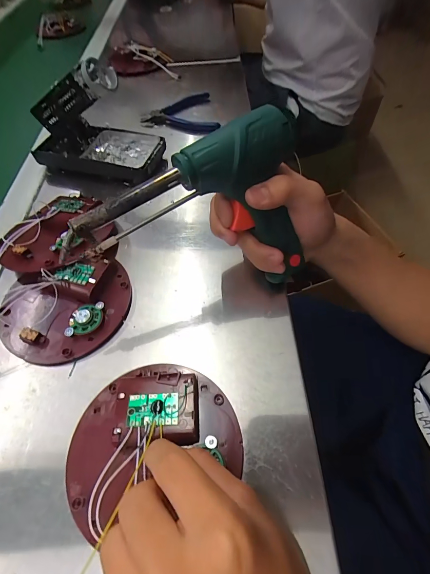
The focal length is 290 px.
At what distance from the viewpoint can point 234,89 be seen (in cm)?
58.3

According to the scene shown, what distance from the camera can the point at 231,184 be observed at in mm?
216

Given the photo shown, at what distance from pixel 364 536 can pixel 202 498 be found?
24.9cm

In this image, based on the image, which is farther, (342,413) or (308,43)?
(308,43)

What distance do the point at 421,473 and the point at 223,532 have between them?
270mm

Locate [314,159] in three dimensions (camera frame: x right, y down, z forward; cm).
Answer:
(28.4, -36.4, 83.7)

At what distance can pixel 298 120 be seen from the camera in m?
0.74

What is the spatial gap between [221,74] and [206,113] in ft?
0.46

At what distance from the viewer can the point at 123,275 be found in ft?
0.98

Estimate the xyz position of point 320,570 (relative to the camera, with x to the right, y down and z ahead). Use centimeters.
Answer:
(10.0, 26.7, 27.6)

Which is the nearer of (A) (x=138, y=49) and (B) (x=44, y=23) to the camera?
(A) (x=138, y=49)

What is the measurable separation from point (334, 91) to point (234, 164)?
69.6cm

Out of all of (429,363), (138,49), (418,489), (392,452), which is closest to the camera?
(418,489)

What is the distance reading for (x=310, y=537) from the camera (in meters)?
0.29

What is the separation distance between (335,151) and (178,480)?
3.044 ft

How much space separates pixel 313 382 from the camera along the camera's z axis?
0.39m

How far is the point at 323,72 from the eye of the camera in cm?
67.1

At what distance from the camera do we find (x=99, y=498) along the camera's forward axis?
17.0 centimetres

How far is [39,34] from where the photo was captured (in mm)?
779

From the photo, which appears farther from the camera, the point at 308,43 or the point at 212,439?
the point at 308,43

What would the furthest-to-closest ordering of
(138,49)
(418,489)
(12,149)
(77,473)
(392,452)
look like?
1. (12,149)
2. (138,49)
3. (392,452)
4. (418,489)
5. (77,473)

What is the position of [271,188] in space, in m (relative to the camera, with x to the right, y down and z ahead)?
(0.043, -0.074, 0.221)

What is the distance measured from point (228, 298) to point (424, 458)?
0.26 meters
